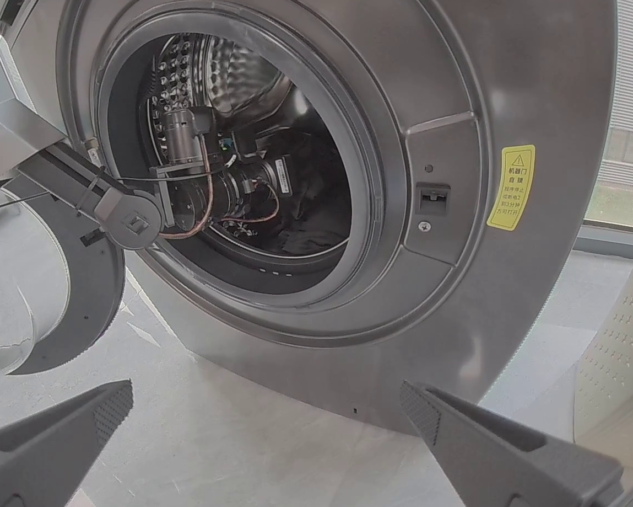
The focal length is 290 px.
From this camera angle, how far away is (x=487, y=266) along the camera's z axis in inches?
7.54

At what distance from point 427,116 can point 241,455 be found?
583 millimetres

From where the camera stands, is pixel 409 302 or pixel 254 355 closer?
pixel 409 302

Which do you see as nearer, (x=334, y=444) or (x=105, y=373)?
(x=334, y=444)

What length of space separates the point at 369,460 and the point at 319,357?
0.809 ft

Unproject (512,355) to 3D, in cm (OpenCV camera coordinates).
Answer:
(18.4, 9.3, 23.8)

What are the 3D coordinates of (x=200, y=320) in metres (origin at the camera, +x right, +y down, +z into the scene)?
(-0.199, 0.118, 0.466)

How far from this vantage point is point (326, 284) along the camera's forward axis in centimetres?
27.7

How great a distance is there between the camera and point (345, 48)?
139 millimetres

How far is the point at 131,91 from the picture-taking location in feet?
0.763

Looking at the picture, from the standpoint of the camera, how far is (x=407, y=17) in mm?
115

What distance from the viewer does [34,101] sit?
0.803 ft

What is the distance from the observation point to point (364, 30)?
128 mm

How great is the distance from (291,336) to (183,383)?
1.290 feet

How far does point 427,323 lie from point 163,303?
18.16 inches

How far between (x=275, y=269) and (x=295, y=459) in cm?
35.8

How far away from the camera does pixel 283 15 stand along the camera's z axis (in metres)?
0.134

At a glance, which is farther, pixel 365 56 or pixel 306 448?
pixel 306 448

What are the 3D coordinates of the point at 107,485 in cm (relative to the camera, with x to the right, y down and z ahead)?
(-40.0, 49.4, 39.1)

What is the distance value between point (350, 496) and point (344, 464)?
0.189 ft

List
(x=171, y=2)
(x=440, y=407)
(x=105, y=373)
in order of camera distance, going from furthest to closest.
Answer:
(x=105, y=373) → (x=171, y=2) → (x=440, y=407)

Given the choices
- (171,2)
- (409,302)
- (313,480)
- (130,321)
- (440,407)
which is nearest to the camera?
(440,407)

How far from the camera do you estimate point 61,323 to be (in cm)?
32.6
